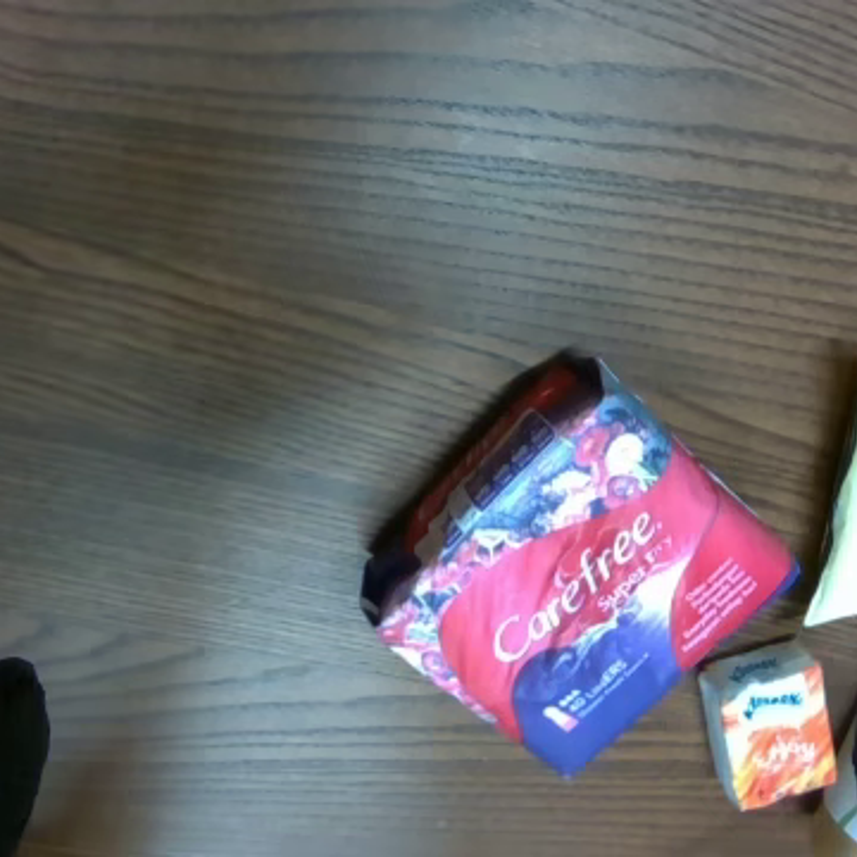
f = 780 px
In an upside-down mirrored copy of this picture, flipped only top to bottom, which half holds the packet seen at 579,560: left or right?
Right

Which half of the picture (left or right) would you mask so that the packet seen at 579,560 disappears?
Right

